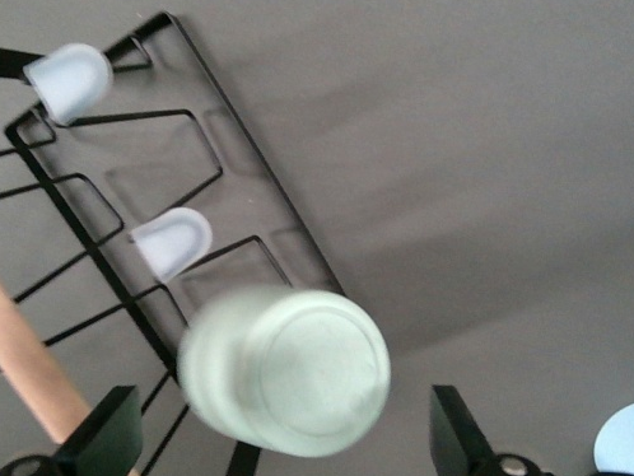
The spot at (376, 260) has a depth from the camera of 32.4 cm.
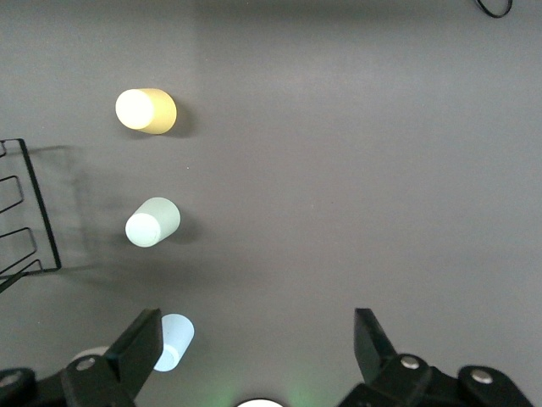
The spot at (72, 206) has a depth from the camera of 59.2 cm.
